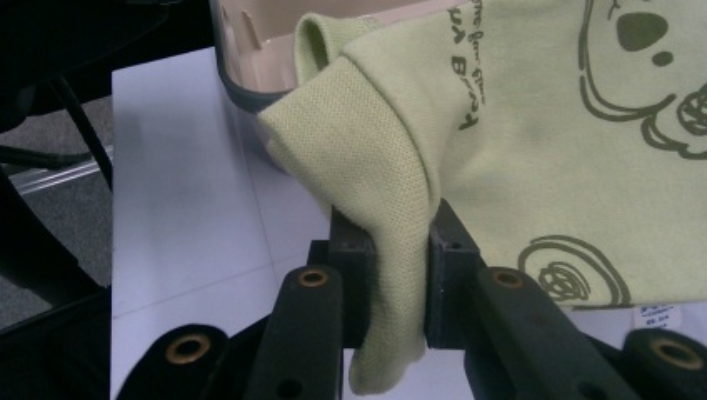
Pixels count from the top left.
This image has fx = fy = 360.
Distance of the cloth located at (392, 225) from the lens in inches? Return JSON. -> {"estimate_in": 3.2}
Distance of the surface at (247, 284) from the lens in inches? Return JSON. -> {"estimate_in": 9.3}
Distance of the surface at (140, 269) from the lens in inches? Return JSON. -> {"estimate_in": 9.7}
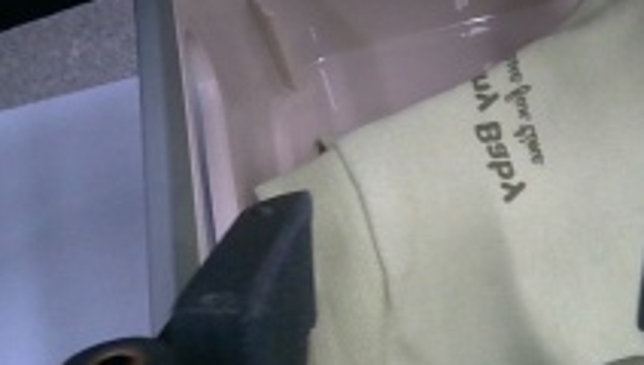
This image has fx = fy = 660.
Distance of the bin located at (162, 68) from the lens in inches? Return JSON. -> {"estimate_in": 5.2}
Distance of the surface at (457, 156) from the lens in inches? Return JSON. -> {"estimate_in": 6.3}
Distance of the surface at (77, 211) from the lens in inches? Return JSON. -> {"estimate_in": 8.9}
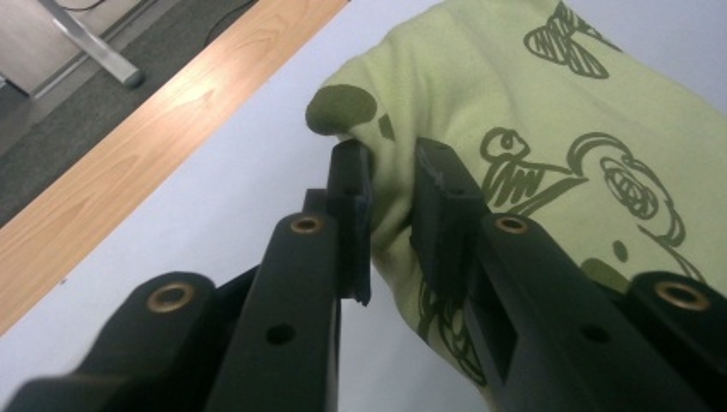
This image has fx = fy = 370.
Distance of the surface at (251, 179) from the lens in inches? Return JSON. -> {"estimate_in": 10.2}
Distance of the surface at (11, 157) from the lens in inches? Return JSON. -> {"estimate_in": 47.4}
Distance of the surface at (235, 138) from the lens in inches? Return JSON. -> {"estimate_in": 10.9}
